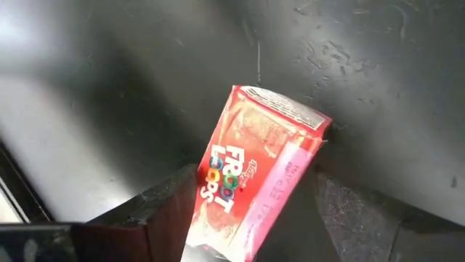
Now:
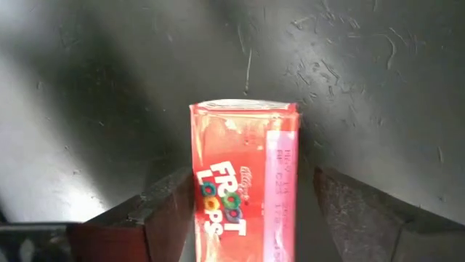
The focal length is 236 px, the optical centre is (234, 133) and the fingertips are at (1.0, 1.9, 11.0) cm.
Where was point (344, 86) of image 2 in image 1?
[356, 64]
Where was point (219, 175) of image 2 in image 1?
[231, 156]
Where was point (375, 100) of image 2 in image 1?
[390, 73]
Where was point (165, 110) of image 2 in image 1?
[185, 112]
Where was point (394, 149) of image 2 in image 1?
[417, 121]
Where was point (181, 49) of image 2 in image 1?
[191, 51]
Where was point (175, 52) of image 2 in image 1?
[186, 54]
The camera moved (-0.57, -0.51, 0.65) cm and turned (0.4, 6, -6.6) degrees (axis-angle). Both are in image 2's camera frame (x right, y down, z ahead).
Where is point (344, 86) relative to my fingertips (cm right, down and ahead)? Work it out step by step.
Match in image 1: (356, 64)
Lens distortion: small
Without the rotation = (356, 64) rotated by (-0.4, -6, 6.6) degrees = (333, 81)
Shift in x = 333 - 344 = -11 px
Pixels from centre = 333 - 234 = 99 px
Depth = (focal length * move right - pixels from centre * move ahead) / shift = (236 * (-0.57) - 99 * 0.65) / (-11) = (-134.52 - 64.35) / (-11) = -198.87 / (-11) = 18.1 cm
Right of the camera = (x - centre x) * depth / focal length = (344 - 234) * 18.1 / 236 = 8.4 cm
Down from the camera = (y - centre y) * depth / focal length = (86 - 133) * 18.1 / 236 = -3.6 cm
Offset = (right, down, depth) - fingertips = (8.4, -3.6, 18.1) - (1.0, 1.9, 11.0) = (7.4, -5.5, 7.1) cm
Between the fingers? no
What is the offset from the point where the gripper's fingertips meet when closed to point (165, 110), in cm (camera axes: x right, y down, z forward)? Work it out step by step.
Match in image 1: (185, 112)
Lens distortion: small
Without the rotation = (185, 112) rotated by (-0.4, -6, 6.6) degrees = (161, 106)
Shift in x = 161 - 165 = -4 px, too small to triangulate
Depth by eye: about 22.4 cm
Right of the camera = (x - centre x) * depth / focal length = (165 - 234) * 22.4 / 236 = -6.5 cm
Down from the camera = (y - centre y) * depth / focal length = (110 - 133) * 22.4 / 236 = -2.2 cm
Offset = (right, down, depth) - fingertips = (-6.5, -2.2, 22.4) - (1.0, 1.9, 11.0) = (-7.5, -4.1, 11.4) cm
Between the fingers? no
